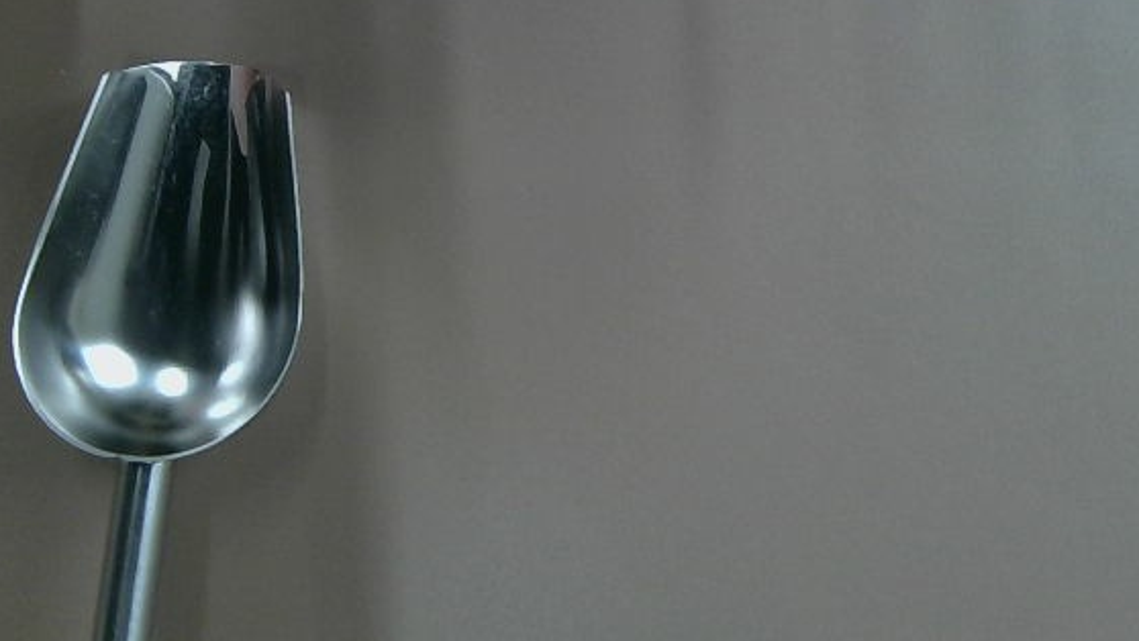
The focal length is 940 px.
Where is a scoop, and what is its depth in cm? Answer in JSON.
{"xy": [158, 313], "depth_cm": 32.1}
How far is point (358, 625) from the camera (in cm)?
35.6
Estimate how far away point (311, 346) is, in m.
0.361
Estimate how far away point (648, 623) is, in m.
0.358
